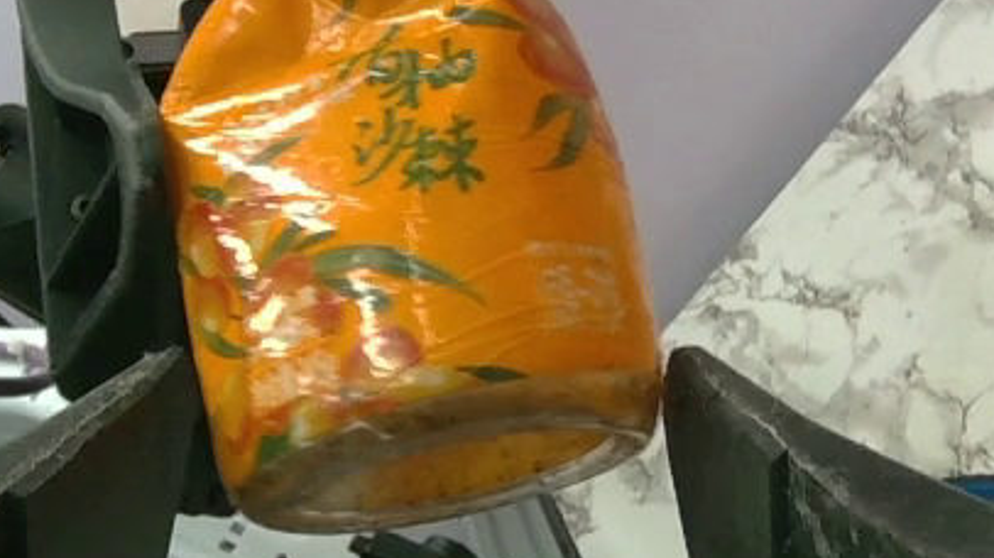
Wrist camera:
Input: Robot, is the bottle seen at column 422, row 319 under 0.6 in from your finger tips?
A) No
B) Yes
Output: A)
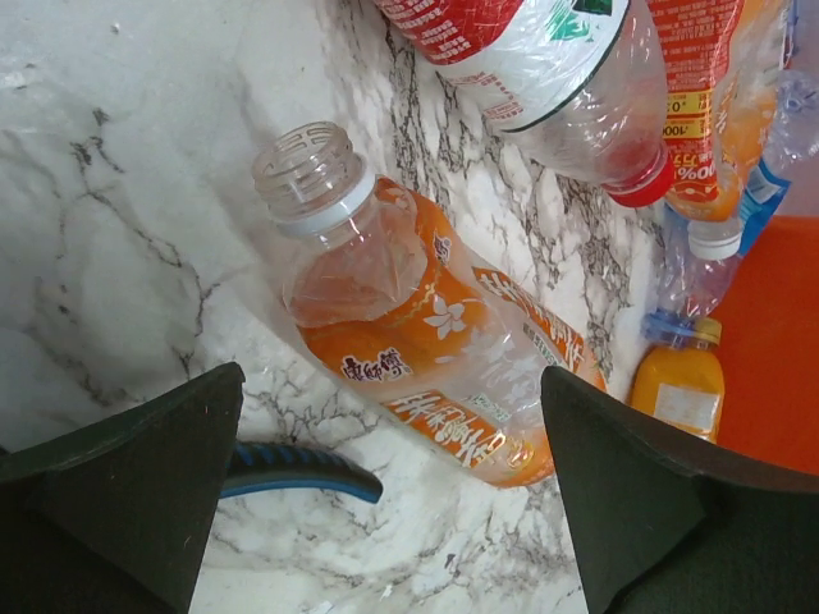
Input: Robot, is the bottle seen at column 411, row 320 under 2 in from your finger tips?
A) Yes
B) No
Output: A)
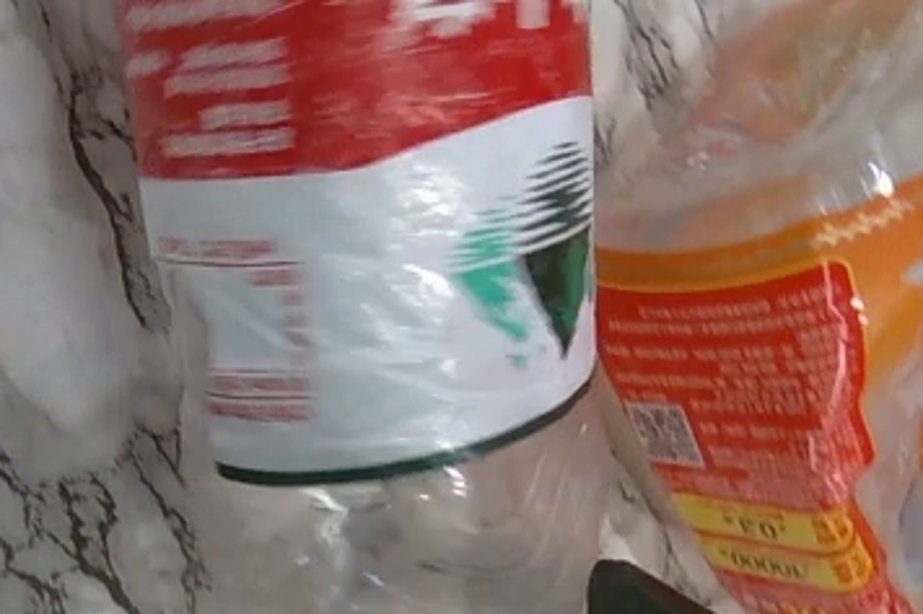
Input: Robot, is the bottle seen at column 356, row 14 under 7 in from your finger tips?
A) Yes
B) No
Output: A)
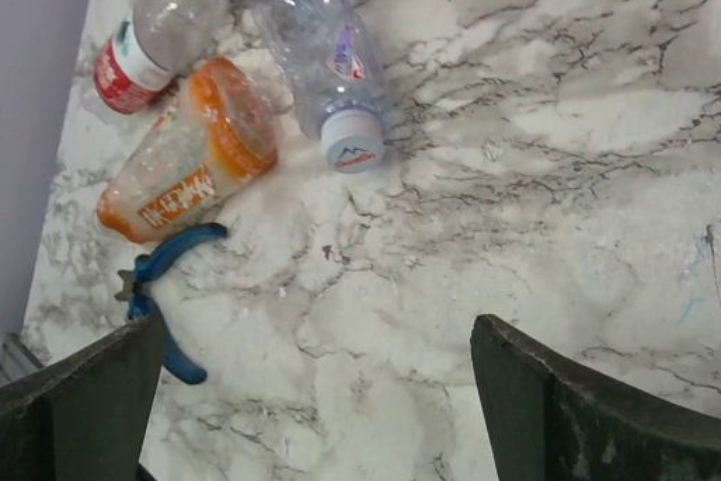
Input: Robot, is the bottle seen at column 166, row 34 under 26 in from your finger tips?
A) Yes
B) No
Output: A)
